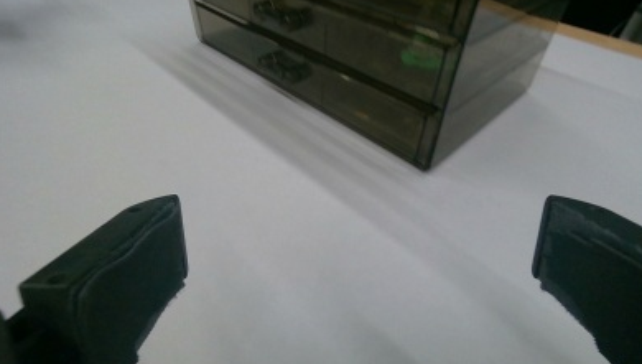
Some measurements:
[request] At what distance from the camera does the small drawer handle @ (283, 65) appear?
A: 0.235 metres
B: 0.486 metres
C: 0.055 metres
D: 0.113 metres
[reply] A
[request] At what distance from the camera does the spot at (254, 96) appear?
A: 0.246 metres
B: 0.054 metres
C: 0.115 metres
D: 0.025 metres
[reply] A
[request] At what distance from the camera does the spot at (356, 37) appear?
A: 0.099 metres
B: 0.622 metres
C: 0.183 metres
D: 0.337 metres
[reply] C
[request] At what distance from the camera does the spot at (78, 247) appear?
A: 0.065 metres
B: 0.098 metres
[reply] A
[request] At what distance from the camera does the spot at (392, 236) appear?
A: 0.053 metres
B: 0.160 metres
C: 0.093 metres
[reply] B
[request] At what distance from the camera does the spot at (405, 262) appear?
A: 0.084 metres
B: 0.150 metres
[reply] B
